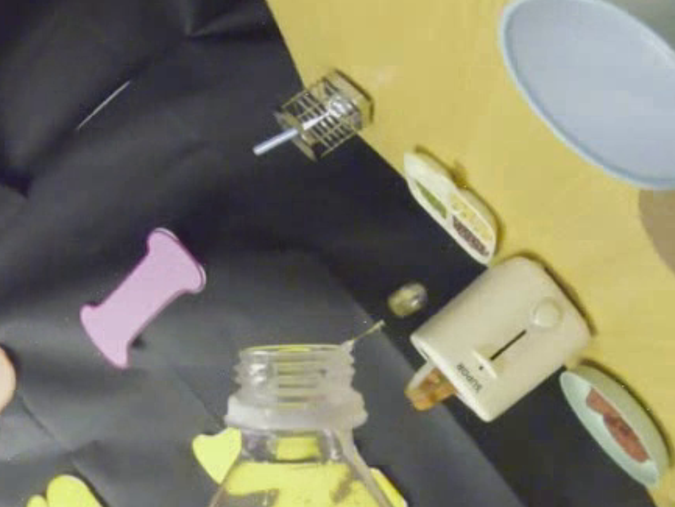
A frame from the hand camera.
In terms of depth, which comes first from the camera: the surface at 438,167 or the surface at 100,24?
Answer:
the surface at 438,167
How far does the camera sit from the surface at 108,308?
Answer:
89.5 cm
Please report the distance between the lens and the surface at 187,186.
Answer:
87.8 cm
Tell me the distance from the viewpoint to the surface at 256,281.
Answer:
83.8 cm
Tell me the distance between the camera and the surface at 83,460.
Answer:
88.2 cm
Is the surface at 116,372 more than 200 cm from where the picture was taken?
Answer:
no
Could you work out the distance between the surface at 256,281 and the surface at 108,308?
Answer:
31.4 cm
